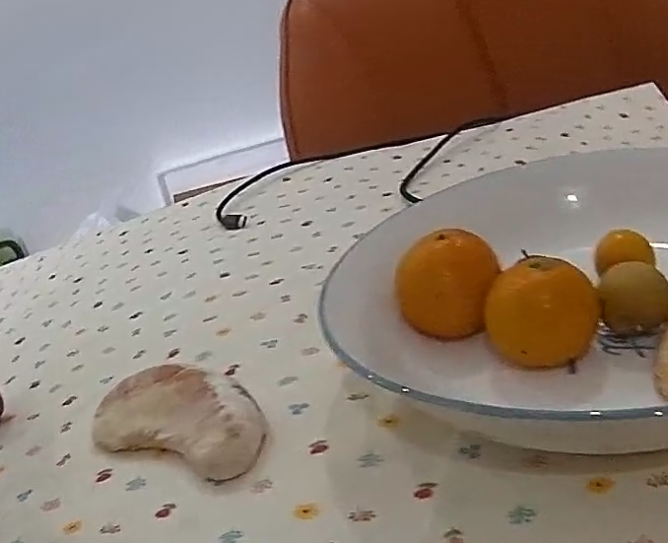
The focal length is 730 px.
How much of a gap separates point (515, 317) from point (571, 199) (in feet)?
0.347

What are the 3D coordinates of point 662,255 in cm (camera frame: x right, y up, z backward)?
(13.7, 1.1, -28.6)

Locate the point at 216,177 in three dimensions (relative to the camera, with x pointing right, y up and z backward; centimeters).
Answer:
(-28.6, 23.5, -180.1)

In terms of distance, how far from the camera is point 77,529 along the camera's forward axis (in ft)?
0.764

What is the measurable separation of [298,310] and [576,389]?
0.501 feet

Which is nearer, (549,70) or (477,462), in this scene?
(477,462)

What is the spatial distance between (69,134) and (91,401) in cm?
165.9

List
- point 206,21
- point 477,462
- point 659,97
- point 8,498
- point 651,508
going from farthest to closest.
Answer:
point 206,21 > point 659,97 > point 8,498 > point 477,462 > point 651,508

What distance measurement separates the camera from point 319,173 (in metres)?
0.566

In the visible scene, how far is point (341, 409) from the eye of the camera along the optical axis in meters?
0.261

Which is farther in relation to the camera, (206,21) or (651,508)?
(206,21)

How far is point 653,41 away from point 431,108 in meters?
0.251

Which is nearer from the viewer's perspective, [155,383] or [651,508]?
[651,508]

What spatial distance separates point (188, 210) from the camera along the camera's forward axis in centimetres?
58.6

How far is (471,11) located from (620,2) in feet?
0.516

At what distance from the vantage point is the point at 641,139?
45.7cm

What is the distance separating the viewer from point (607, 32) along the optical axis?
698 mm

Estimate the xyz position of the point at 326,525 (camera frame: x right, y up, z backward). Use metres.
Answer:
(-0.001, -0.073, -0.205)

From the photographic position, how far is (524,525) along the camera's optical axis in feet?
0.606

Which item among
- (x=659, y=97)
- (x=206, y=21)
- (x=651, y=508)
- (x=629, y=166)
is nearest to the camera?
(x=651, y=508)

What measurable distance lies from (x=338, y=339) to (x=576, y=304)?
7.9cm

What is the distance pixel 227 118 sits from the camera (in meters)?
1.783

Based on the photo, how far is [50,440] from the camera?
30.2 cm
